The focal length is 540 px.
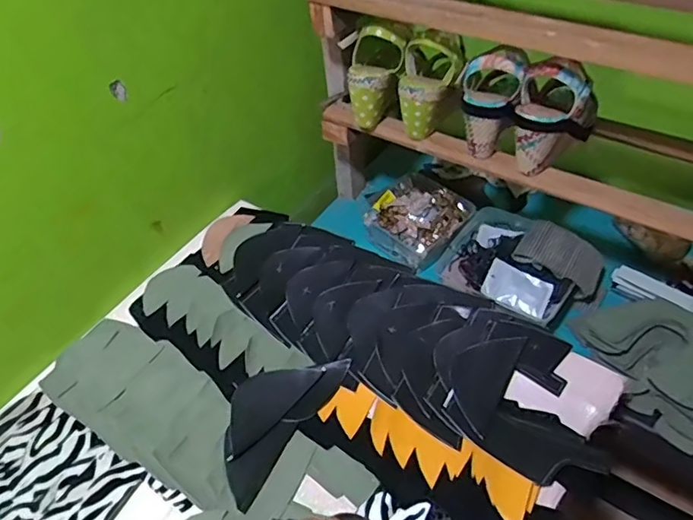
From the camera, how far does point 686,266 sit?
3.034 feet

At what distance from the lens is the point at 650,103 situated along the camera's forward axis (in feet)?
2.93

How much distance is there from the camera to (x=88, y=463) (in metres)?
0.62

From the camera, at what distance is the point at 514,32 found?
0.63m

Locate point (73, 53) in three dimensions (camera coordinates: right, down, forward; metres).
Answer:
(-0.296, -0.224, 0.591)

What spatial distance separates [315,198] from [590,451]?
0.69 m

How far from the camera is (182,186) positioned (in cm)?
82.2

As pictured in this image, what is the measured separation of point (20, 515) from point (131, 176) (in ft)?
1.34

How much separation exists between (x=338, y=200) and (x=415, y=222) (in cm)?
22.2

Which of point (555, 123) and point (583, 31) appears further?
point (555, 123)

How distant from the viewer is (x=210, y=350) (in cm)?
70.7

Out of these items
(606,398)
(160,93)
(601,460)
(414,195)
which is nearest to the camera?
(601,460)

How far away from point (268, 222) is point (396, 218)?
23.5cm

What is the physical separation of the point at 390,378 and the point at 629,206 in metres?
0.37

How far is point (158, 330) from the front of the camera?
2.404 feet

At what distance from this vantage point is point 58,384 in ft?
2.25

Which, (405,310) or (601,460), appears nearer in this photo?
(601,460)

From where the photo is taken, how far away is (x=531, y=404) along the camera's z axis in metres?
0.64

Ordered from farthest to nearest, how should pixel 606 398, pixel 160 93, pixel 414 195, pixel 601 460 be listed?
pixel 414 195 → pixel 160 93 → pixel 606 398 → pixel 601 460

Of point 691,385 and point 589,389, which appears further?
point 691,385

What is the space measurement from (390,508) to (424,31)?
588mm

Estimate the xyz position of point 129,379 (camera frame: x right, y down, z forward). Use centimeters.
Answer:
(-27.1, 15.0, 68.1)

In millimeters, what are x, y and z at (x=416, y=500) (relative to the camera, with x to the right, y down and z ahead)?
(74, 254, 576)
